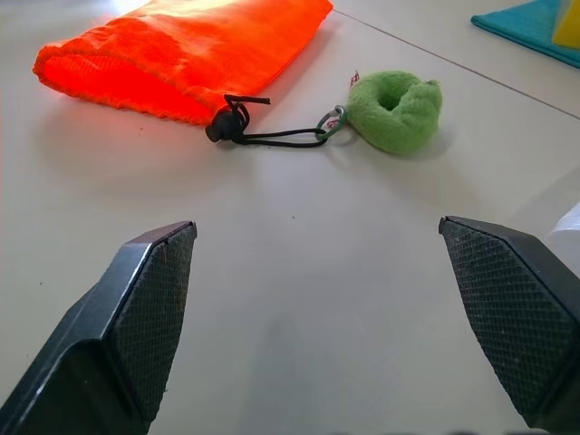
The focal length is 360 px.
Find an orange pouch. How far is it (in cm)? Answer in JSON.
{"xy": [166, 61], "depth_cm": 20.9}
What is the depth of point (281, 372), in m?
0.127
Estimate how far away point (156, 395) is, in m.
0.070
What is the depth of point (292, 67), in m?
0.280
